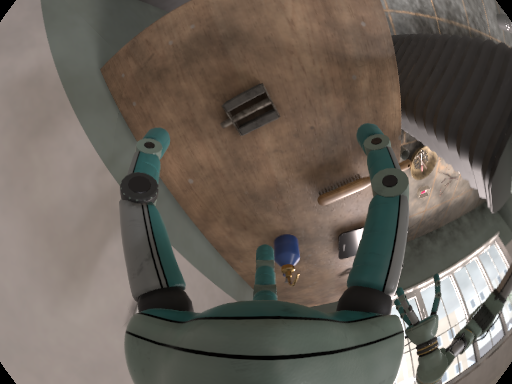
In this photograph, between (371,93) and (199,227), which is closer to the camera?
(371,93)

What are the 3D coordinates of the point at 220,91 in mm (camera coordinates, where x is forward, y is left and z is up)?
(313, 68, 191)

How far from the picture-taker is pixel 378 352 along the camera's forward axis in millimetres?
24

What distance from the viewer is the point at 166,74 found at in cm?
28.6

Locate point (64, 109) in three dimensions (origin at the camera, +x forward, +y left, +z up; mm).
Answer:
(181, 349, 150)

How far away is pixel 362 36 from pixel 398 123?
212mm

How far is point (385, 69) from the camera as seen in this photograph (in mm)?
253

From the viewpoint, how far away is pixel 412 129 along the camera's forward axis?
45.6 centimetres

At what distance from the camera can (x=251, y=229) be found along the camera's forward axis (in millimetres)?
547

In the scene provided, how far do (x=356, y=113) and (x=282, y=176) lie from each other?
22.1cm

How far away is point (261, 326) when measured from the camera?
2.3cm

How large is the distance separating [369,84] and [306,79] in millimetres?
135

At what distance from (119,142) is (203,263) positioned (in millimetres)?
416

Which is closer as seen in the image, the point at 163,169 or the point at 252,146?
the point at 252,146

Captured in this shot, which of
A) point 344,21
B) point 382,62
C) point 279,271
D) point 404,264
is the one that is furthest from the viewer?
point 404,264

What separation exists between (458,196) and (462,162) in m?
2.71

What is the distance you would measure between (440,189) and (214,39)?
2.62m

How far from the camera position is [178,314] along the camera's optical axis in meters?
0.04

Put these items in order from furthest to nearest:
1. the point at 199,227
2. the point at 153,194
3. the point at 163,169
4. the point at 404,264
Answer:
the point at 404,264 → the point at 199,227 → the point at 163,169 → the point at 153,194

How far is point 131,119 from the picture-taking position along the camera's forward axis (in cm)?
34.1

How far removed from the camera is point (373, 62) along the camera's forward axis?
250 millimetres

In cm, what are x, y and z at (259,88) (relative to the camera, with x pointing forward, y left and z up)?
(29.0, -0.6, 18.1)

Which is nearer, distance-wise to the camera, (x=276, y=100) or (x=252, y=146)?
(x=276, y=100)
